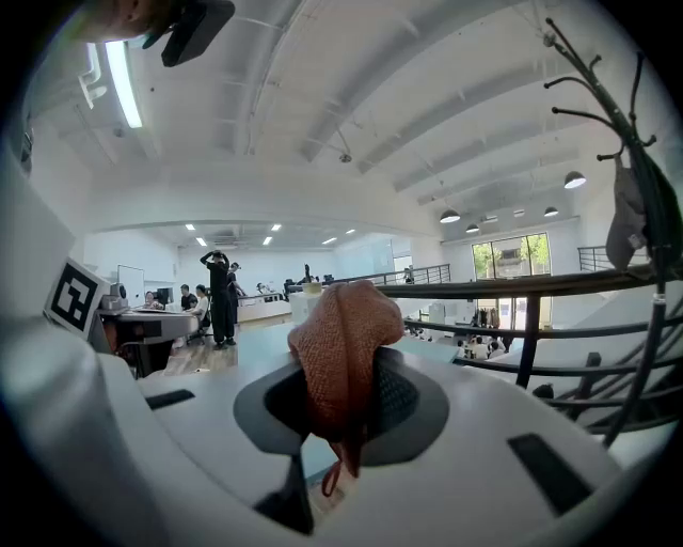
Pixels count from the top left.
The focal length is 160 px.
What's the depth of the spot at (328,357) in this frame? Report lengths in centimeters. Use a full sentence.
The distance from the camera to the spot at (328,357) is 7.5 cm.
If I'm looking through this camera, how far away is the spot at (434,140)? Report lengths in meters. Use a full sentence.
Along the camera's viewing axis, the spot at (434,140) is 2.669 m out.
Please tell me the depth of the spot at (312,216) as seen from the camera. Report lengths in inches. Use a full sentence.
The depth of the spot at (312,216) is 122.9 in.
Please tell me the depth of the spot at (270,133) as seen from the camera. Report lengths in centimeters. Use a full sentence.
Relative to the camera, the spot at (270,133) sits at a depth of 208.0 cm.
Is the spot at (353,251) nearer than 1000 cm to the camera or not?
Yes
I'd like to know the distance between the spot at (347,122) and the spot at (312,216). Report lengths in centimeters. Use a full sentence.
The distance separating the spot at (347,122) and the spot at (312,216) is roughly 182.4 cm.
